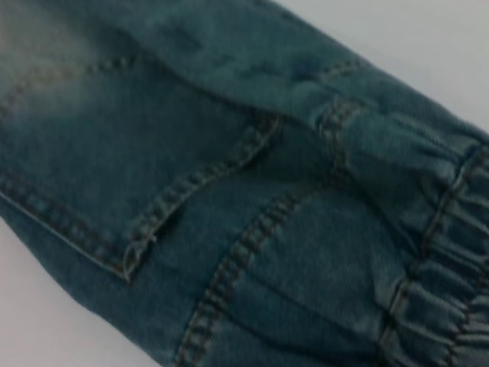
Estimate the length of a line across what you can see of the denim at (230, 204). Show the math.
True size ≈ 18.0 cm
Endpoints: (142, 348), (332, 40)
Size in pixels = √((332 − 142)² + (348 − 40)²) = 362 px
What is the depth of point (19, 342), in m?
0.265
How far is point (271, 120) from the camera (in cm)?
28.2
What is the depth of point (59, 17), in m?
0.350
